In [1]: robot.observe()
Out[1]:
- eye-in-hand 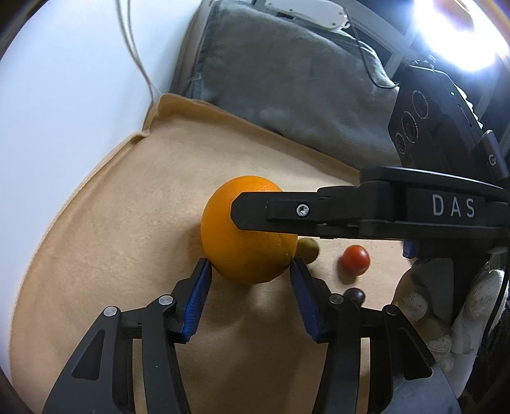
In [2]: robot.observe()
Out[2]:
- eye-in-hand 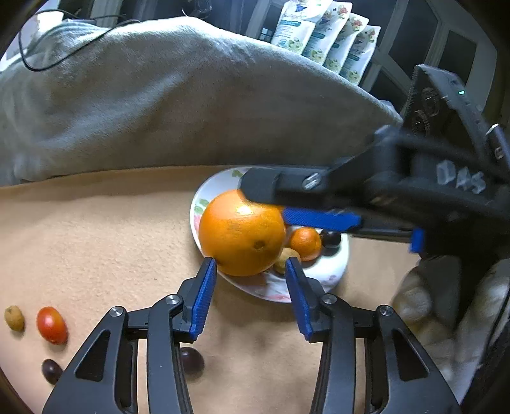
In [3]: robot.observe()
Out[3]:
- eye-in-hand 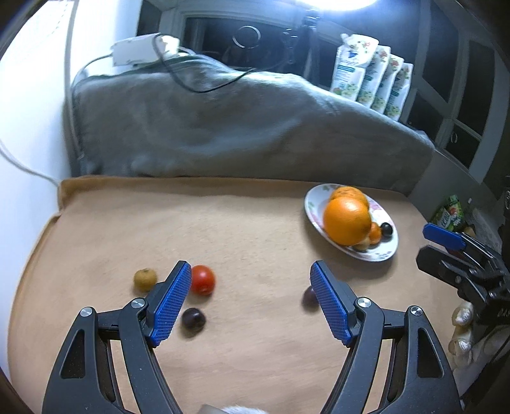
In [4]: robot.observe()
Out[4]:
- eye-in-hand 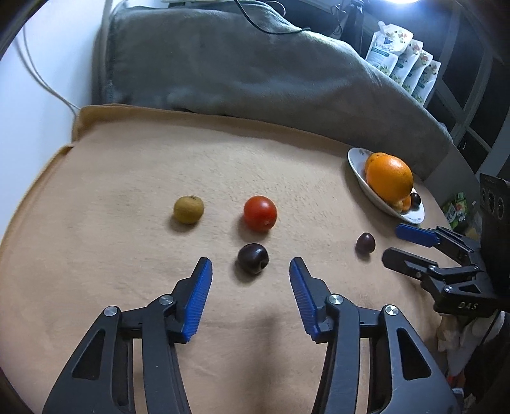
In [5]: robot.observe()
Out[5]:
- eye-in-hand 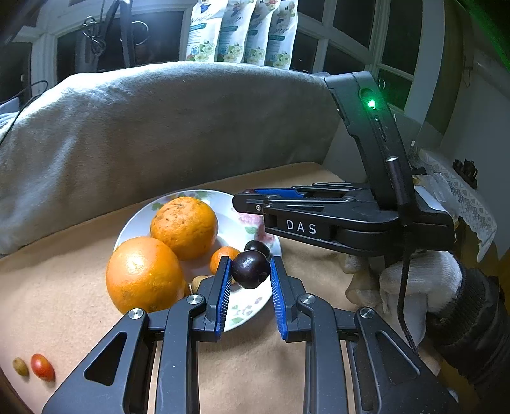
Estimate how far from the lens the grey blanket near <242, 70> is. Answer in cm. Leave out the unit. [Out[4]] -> 22.0
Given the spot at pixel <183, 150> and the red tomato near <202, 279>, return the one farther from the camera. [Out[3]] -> spot at pixel <183, 150>
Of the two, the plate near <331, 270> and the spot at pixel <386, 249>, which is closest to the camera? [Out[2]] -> plate near <331, 270>
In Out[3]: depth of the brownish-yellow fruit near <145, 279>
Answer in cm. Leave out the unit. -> 17.4
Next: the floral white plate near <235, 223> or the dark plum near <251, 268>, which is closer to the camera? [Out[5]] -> dark plum
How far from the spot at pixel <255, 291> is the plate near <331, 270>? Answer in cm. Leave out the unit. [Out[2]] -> 8.9
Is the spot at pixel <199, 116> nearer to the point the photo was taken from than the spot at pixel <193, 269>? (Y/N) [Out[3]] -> N
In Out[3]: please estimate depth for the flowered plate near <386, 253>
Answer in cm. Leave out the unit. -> 24.0
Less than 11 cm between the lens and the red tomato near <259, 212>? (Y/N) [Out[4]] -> N
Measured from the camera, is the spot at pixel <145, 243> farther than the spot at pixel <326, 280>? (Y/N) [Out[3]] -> Y
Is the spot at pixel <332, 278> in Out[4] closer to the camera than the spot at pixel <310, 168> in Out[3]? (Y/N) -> Y
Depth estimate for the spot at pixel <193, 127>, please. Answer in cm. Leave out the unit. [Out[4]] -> 25.6
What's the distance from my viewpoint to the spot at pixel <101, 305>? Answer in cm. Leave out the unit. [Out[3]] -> 14.9
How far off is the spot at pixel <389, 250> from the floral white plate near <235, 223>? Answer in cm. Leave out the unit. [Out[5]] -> 17.8
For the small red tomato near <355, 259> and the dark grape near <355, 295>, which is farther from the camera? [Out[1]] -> small red tomato
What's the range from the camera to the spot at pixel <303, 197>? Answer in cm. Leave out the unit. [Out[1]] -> 7.5
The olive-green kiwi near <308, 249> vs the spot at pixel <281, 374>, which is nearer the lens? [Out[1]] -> spot at pixel <281, 374>
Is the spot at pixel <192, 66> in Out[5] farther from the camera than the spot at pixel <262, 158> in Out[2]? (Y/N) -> N
